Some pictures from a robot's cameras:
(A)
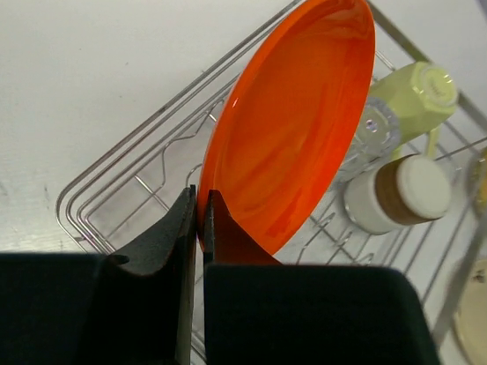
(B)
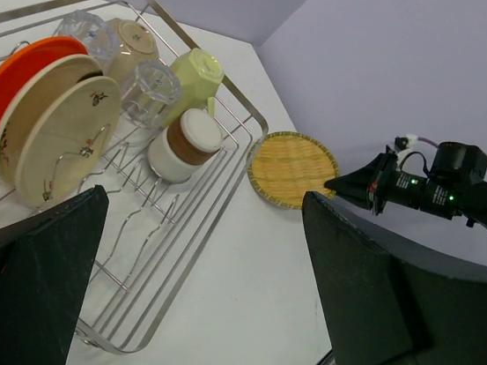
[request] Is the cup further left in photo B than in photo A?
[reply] Yes
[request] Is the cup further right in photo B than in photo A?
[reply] No
